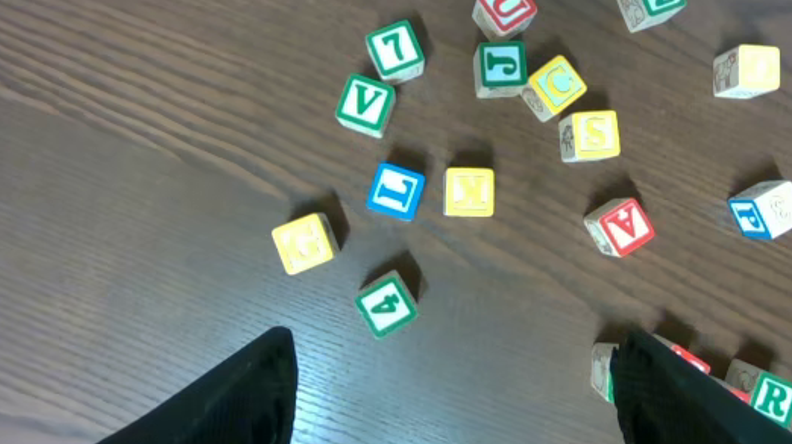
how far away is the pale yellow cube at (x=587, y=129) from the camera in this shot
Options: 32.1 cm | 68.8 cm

32.1 cm

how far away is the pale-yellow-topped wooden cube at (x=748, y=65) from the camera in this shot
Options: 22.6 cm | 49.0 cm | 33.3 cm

33.3 cm

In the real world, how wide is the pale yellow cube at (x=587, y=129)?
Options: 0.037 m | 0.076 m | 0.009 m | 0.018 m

0.037 m

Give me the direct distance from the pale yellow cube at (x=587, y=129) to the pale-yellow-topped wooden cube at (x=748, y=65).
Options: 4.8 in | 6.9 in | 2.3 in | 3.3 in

4.8 in

